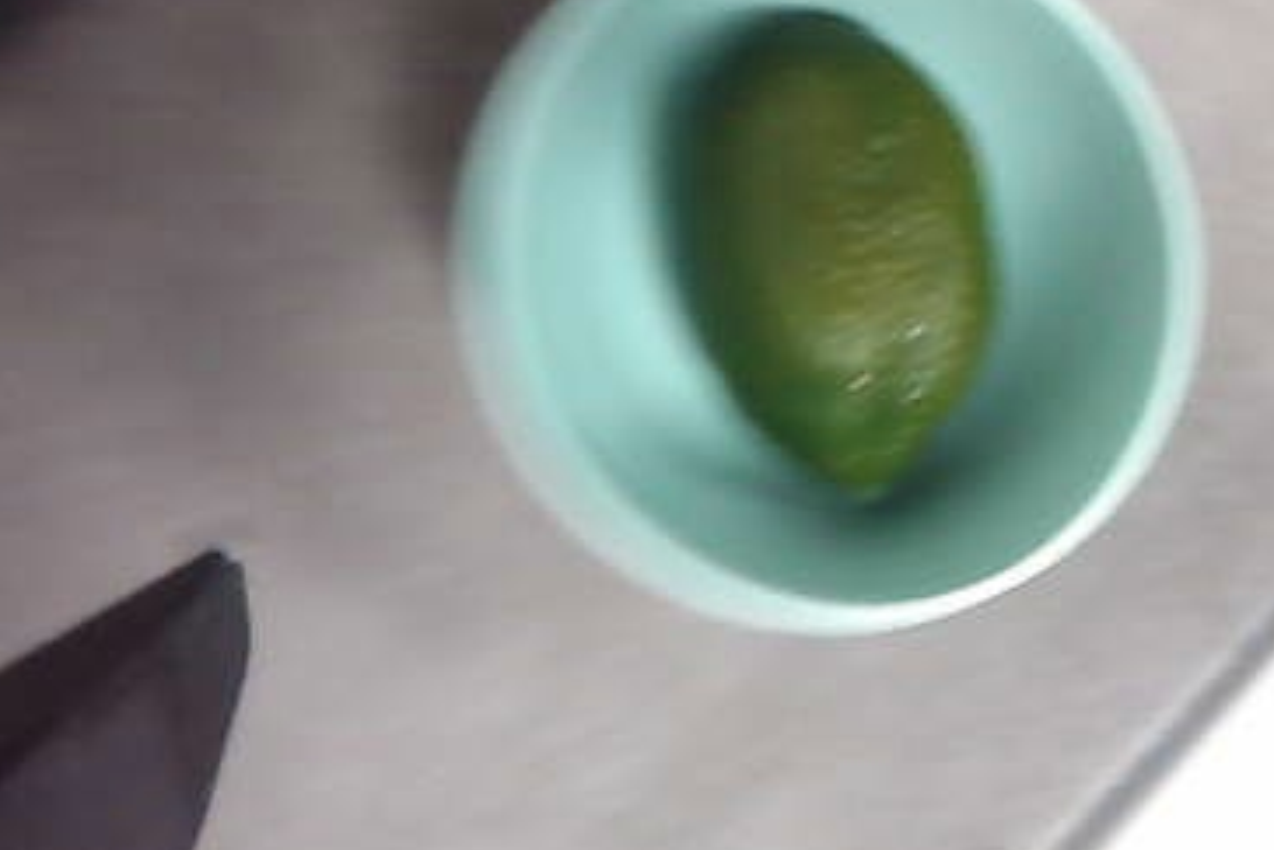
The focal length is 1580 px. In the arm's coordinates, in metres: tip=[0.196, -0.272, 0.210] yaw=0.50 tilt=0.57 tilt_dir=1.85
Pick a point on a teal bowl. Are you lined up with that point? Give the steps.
Teal bowl: at (645, 421)
Spot straight below the gripper: (682, 550)
Offset right in the image ≈ -0.009 m
Offset up in the image ≈ 0.024 m
Image right, in the arm's axes = (cos(yaw), sin(yaw)) = (cos(0.50), sin(0.50)) = (0.878, 0.479)
Image up, in the arm's axes = (-sin(yaw), cos(yaw)) = (-0.479, 0.878)
Move = offset right * image right + offset up * image up = -0.009 * (0.878, 0.479) + 0.024 * (-0.479, 0.878) = (-0.019, 0.017) m
Target = tip + move = (0.196, -0.272) + (-0.019, 0.017) = (0.177, -0.255) m
Distance to move = sqrt((-0.019)^2 + 0.017^2) = 0.025 m
Lined up (within 0.02 m)? 0.025 >= 0.02, so no
